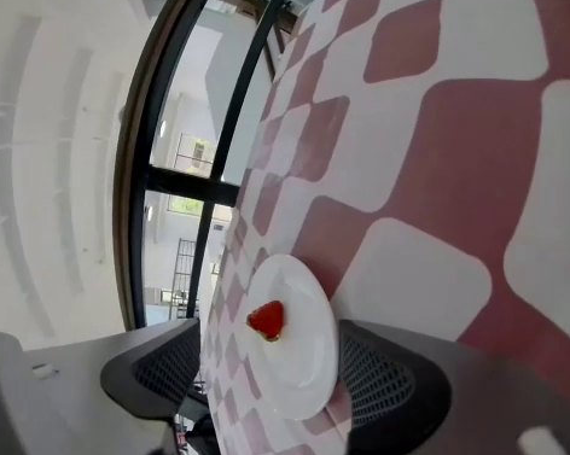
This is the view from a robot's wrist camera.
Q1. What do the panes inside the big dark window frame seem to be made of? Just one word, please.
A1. Glass

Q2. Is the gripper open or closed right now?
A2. The gripper is open, with its two fingers spread apart.

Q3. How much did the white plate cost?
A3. Can't tell from the photo.

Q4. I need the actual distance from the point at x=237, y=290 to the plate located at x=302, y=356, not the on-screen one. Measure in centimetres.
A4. 19.1

